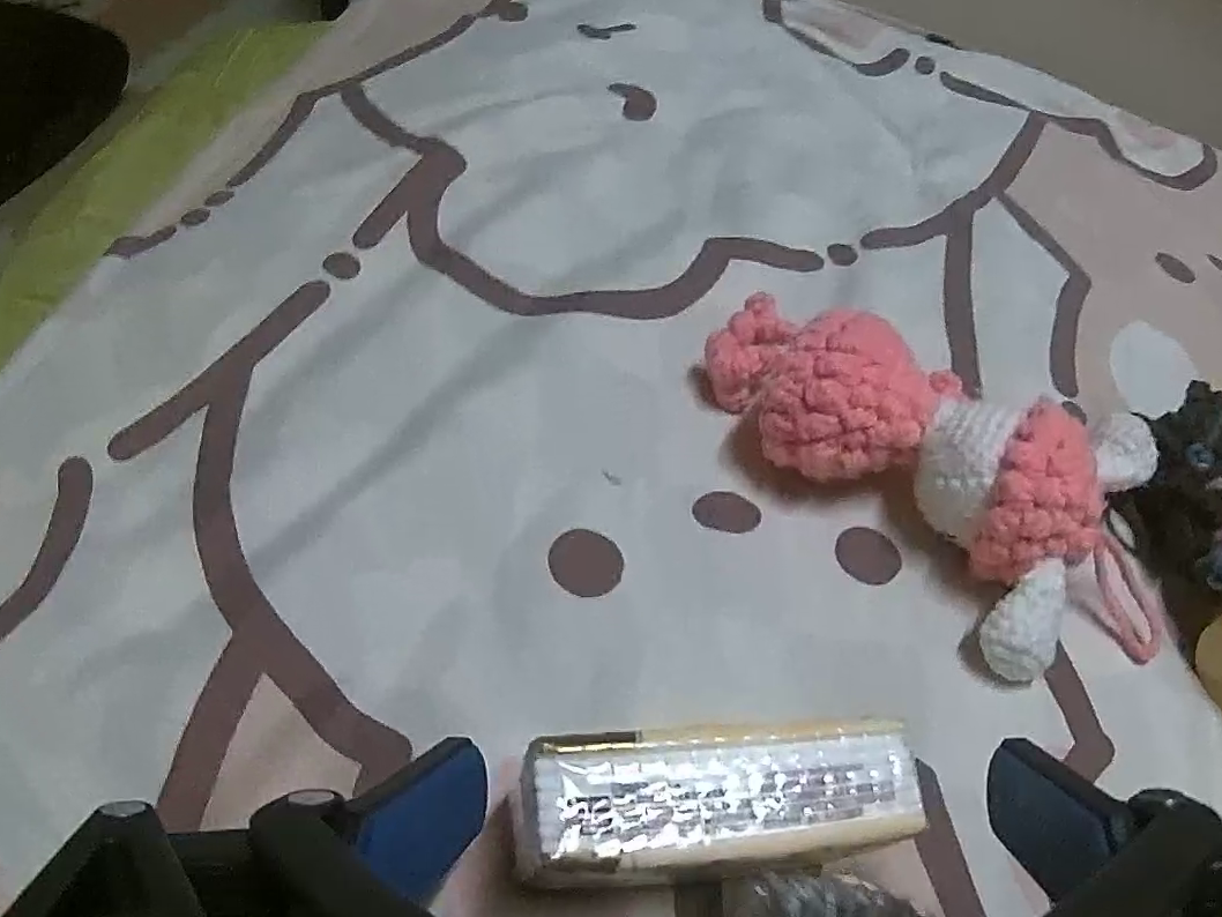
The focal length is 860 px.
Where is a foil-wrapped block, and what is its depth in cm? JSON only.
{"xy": [640, 804], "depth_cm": 14.1}
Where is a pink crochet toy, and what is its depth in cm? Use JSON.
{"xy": [840, 397], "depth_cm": 23.2}
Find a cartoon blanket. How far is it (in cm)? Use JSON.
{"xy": [365, 460], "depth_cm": 22.2}
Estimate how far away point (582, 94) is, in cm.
35.1
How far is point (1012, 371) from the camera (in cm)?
30.4
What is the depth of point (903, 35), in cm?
45.0
